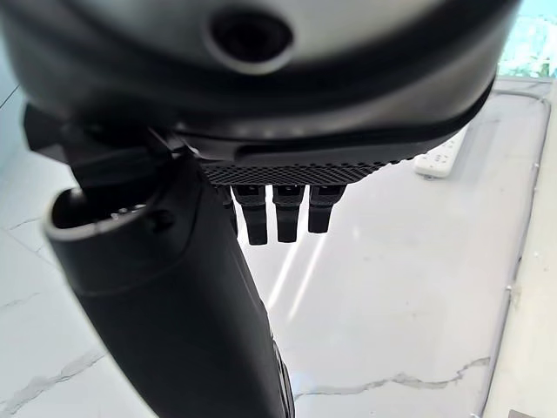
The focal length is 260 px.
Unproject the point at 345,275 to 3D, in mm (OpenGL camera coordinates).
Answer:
(127, -107, -491)

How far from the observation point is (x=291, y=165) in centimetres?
7.9

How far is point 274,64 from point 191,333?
6.0 centimetres

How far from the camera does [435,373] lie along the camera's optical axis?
0.405 metres

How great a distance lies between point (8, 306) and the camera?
60.2 cm

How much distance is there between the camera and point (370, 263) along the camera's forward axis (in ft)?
1.602

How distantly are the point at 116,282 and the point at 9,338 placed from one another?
79.5 cm

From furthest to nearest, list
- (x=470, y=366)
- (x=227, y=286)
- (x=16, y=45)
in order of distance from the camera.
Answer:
(x=470, y=366) > (x=227, y=286) > (x=16, y=45)

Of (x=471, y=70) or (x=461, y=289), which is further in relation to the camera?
(x=461, y=289)

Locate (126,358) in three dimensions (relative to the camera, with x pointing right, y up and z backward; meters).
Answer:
(-0.035, -0.033, -0.061)

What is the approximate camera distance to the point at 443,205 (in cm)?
49.2

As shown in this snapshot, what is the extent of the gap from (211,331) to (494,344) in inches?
20.08

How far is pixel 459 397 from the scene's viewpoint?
38.7cm

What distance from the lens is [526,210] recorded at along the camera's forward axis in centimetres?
45.6

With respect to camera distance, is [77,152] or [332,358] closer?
[77,152]

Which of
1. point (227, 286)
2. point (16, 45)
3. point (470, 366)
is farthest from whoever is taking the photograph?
point (470, 366)

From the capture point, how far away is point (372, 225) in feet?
1.678

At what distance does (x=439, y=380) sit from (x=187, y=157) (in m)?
0.504

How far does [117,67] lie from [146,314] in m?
0.048

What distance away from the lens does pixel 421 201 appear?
504 mm

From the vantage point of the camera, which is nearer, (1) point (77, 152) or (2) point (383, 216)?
(1) point (77, 152)

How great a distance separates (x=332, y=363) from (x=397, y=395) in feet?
0.343

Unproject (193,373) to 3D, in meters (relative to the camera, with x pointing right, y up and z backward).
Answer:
(-0.021, -0.039, -0.066)
